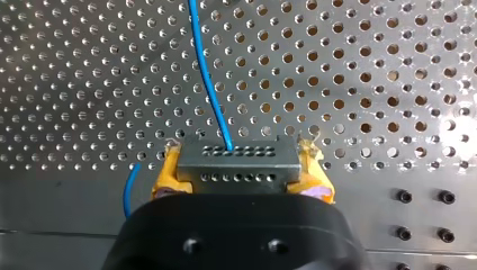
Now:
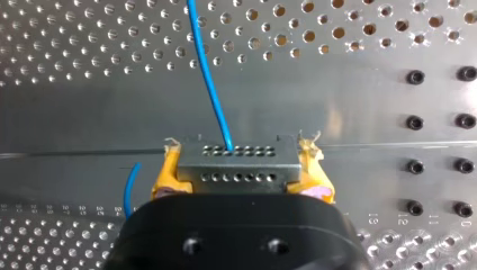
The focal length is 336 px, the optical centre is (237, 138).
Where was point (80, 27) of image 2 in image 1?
[109, 125]
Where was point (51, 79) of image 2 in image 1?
[77, 167]
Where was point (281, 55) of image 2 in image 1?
hidden
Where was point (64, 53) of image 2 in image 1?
[92, 146]
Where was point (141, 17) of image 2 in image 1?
[167, 122]
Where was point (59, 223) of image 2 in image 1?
out of view
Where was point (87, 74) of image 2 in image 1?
[112, 166]
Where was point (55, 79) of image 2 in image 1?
[82, 168]
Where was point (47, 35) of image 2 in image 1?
[78, 129]
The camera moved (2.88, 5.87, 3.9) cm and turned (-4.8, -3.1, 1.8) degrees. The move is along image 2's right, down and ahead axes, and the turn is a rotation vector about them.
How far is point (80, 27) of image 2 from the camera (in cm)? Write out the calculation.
In image 1: (109, 125)
Lens distortion: small
Without the rotation = (109, 125) rotated by (4.8, 3.1, -1.8) degrees = (128, 101)
Parallax in y = 101 - 27 = 74 px
Pixels from centre = 101 - 138 = -37 px
Depth = (focal length * move down - pixels from centre * move ahead) / parallax = (336 * 5.87 - (-37) * 3.9) / 74 = (1972.32 - (-144.3)) / 74 = 2116.62 / 74 = 28.6 cm
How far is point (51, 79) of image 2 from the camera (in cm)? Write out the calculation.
In image 1: (77, 167)
Lens distortion: small
Without the rotation = (77, 167) rotated by (4.8, 3.1, -1.8) degrees = (100, 143)
Parallax in y = 143 - 79 = 64 px
Pixels from centre = 143 - 138 = 5 px
Depth = (focal length * move down - pixels from centre * move ahead) / parallax = (336 * 5.87 - 5 * 3.9) / 64 = (1972.32 - 19.5) / 64 = 1952.82 / 64 = 30.5 cm
